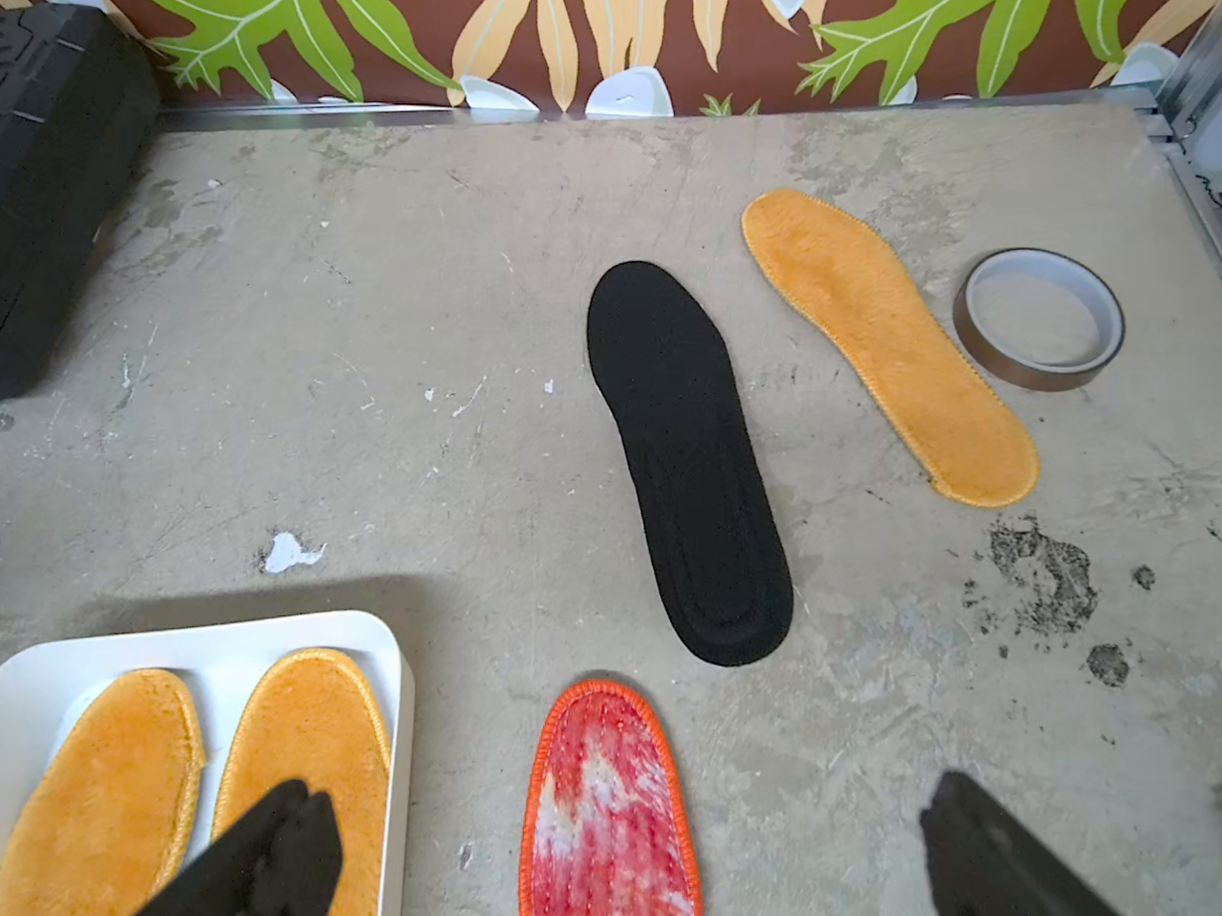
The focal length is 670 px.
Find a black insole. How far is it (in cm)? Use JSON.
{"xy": [657, 353], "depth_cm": 39.3}
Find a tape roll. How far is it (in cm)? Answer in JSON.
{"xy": [1015, 263], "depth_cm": 40.7}
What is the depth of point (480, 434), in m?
0.382
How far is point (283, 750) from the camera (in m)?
0.296
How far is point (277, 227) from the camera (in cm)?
46.7
